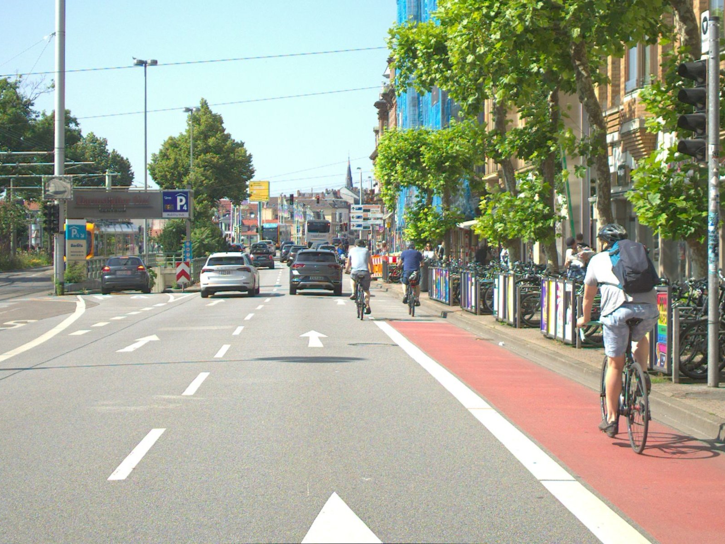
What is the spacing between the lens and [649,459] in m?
11.7

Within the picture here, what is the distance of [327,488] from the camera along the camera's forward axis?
32.8 ft

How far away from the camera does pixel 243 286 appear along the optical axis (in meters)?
49.6

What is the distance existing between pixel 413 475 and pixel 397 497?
0.94 metres

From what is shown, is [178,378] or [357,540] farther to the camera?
[178,378]

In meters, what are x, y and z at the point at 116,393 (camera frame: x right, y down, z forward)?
(-2.65, 1.30, 16.65)

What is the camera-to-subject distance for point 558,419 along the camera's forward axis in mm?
14431

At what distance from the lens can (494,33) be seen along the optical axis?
25.2 meters

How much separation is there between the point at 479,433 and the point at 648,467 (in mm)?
2130

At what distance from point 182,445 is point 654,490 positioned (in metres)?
3.84

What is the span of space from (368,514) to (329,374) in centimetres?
1006

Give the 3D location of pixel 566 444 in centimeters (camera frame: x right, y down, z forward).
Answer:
(163, 138, 1247)

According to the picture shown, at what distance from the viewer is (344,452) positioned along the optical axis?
38.2ft

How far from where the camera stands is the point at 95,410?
14988 mm

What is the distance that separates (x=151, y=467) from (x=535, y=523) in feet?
10.4

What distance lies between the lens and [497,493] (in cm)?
993

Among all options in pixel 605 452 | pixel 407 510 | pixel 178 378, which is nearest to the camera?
pixel 407 510

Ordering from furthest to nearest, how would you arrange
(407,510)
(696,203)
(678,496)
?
(696,203) > (678,496) > (407,510)

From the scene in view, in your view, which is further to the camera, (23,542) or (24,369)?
(24,369)

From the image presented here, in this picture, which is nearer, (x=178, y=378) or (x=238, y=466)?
(x=238, y=466)

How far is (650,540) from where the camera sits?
8.37 meters

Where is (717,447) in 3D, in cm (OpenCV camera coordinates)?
(286, 140, 1251)

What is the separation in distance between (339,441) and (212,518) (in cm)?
355
